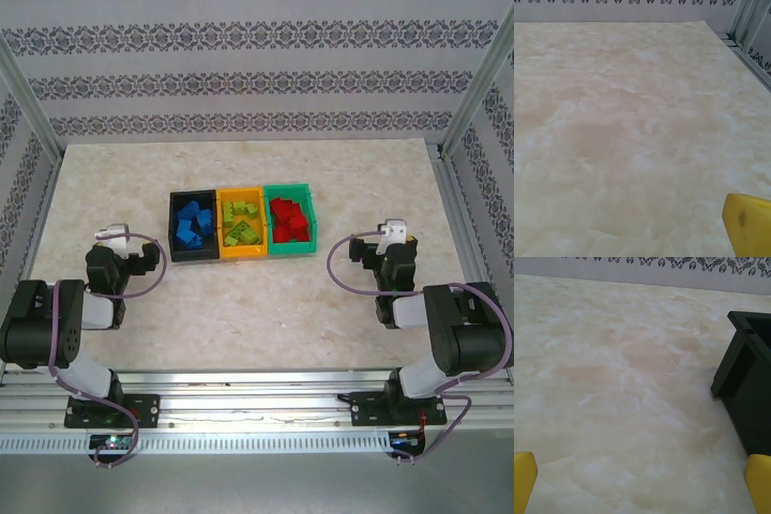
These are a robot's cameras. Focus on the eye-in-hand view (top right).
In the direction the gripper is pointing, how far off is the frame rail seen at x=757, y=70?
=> Approx. 30.9 cm
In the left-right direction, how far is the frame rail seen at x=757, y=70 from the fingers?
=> 24.9 cm right
